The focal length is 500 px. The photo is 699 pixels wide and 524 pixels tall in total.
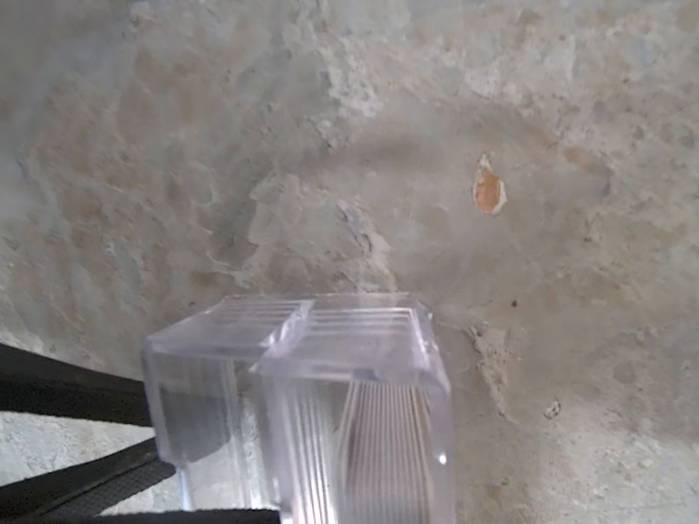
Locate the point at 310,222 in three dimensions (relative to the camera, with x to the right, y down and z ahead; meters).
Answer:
(-0.009, -0.009, 0.144)

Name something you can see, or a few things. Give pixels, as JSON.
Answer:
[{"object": "cards", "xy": [394, 514]}]

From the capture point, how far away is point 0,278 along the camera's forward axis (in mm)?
193

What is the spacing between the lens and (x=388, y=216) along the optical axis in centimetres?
13.4

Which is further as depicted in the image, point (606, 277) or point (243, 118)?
point (243, 118)

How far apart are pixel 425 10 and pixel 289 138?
0.05 m

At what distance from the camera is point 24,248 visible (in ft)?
0.61

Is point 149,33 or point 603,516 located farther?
point 149,33

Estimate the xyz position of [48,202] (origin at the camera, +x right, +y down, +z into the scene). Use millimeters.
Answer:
(-87, -15, 181)

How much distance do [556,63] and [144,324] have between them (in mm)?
136

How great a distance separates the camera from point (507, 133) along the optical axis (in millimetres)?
120

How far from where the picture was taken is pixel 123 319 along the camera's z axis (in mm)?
174

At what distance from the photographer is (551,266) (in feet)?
0.38

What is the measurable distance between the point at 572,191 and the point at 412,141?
0.136 ft

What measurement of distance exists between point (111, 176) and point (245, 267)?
0.157ft

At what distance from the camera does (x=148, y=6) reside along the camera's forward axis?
159mm

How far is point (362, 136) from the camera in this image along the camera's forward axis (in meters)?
0.14

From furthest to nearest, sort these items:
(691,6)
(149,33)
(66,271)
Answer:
(66,271), (149,33), (691,6)
